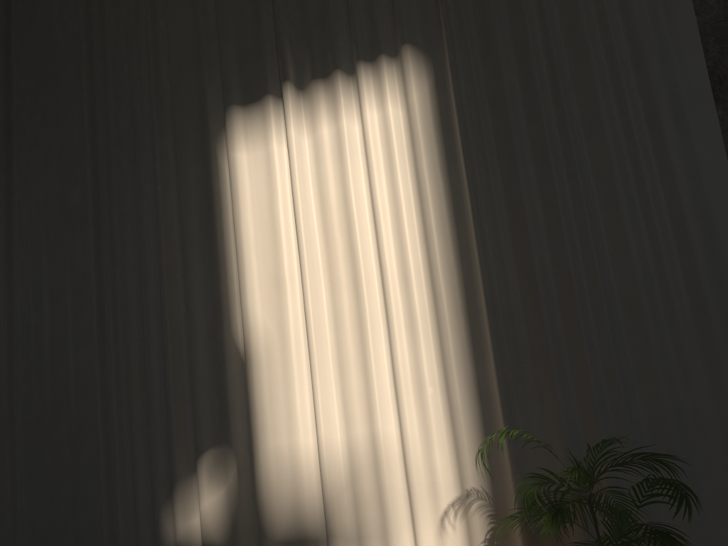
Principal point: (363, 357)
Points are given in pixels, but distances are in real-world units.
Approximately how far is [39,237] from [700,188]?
572cm

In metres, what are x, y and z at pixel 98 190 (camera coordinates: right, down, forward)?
(-2.51, -1.58, 5.90)

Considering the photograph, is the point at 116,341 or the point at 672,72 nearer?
the point at 672,72

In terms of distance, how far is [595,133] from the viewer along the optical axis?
13.8 ft

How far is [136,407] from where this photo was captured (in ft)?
17.8

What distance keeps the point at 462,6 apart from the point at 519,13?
1.46 feet

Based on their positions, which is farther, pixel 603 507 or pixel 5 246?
pixel 5 246

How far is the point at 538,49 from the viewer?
4.43m

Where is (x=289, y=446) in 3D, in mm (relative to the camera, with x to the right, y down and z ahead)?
(-574, 690, 4823)

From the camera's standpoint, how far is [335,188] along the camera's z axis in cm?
493

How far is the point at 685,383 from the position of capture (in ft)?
12.7

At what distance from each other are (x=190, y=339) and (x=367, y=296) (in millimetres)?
1600

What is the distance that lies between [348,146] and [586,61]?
5.90 ft

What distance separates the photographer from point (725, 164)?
3923 mm

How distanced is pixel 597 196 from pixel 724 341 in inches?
48.2

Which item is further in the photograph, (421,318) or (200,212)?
(200,212)

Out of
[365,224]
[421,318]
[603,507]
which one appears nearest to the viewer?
[603,507]

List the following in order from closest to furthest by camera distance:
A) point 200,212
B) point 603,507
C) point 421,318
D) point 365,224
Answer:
1. point 603,507
2. point 421,318
3. point 365,224
4. point 200,212

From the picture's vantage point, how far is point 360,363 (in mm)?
4695

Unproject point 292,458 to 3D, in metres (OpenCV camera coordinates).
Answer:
(-0.55, 0.77, 4.80)

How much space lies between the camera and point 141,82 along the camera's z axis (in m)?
5.81

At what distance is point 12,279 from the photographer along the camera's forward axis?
20.3 feet

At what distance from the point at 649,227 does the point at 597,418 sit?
1272 millimetres
